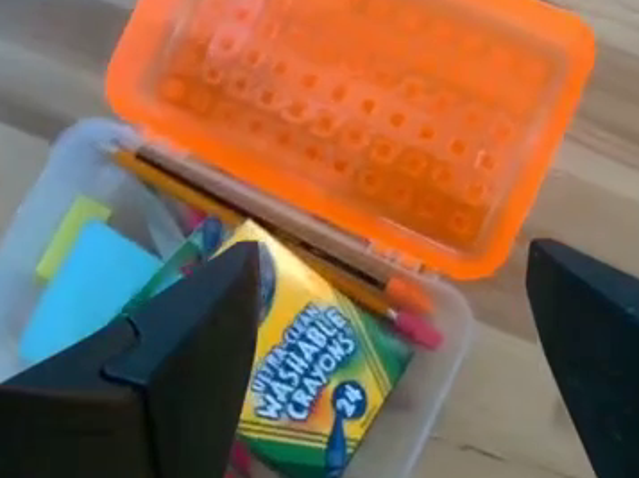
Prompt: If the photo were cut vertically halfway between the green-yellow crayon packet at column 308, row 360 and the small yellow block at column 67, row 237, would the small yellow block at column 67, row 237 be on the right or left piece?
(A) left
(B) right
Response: (A) left

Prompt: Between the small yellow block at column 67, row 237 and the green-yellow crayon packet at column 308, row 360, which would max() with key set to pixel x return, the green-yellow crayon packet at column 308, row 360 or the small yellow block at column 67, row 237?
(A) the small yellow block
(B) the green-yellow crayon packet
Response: (B) the green-yellow crayon packet

